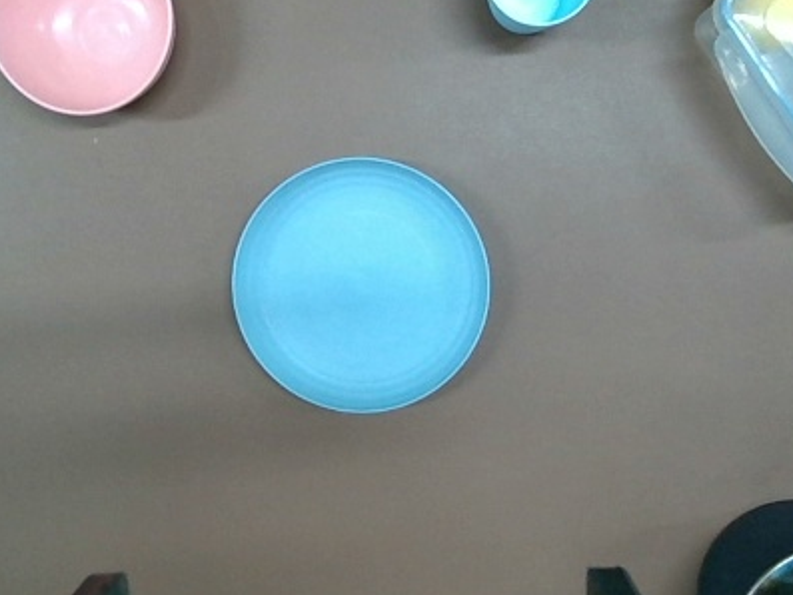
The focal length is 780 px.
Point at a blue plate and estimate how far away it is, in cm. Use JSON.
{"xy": [360, 260], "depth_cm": 61.8}
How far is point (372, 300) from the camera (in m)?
0.622
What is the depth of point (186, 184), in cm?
61.4
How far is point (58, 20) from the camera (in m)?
0.584
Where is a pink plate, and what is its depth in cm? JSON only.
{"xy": [76, 10], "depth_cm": 58.6}
